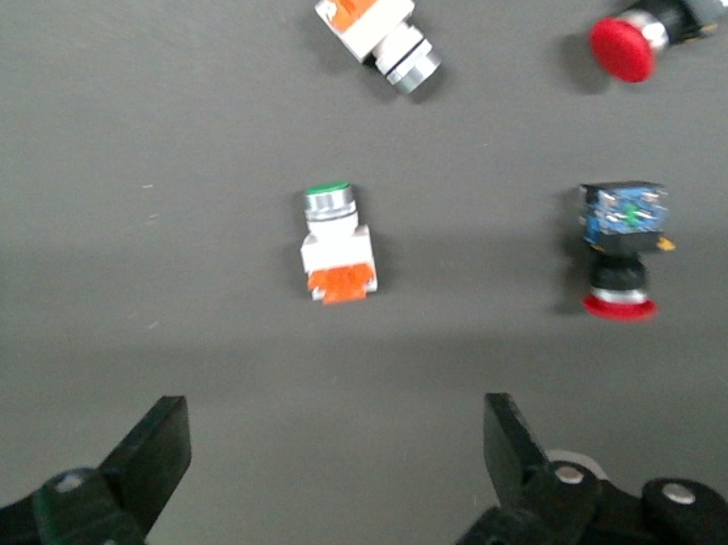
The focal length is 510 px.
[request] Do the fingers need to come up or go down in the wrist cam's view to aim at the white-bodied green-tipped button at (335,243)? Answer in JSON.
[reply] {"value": "up"}
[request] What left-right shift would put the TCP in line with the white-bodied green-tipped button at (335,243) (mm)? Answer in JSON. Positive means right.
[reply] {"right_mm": -9}
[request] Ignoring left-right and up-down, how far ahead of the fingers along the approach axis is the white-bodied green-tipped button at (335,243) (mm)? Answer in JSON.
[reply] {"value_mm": 115}
